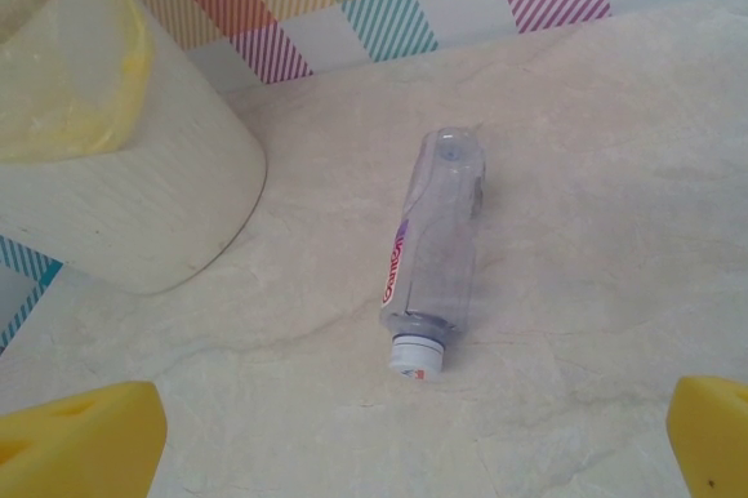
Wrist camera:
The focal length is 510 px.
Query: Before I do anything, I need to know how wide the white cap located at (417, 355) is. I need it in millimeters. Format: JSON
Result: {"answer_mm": 30}
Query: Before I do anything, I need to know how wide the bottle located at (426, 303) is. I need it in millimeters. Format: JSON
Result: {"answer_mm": 58}
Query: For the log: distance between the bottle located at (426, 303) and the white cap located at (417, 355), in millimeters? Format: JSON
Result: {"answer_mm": 31}
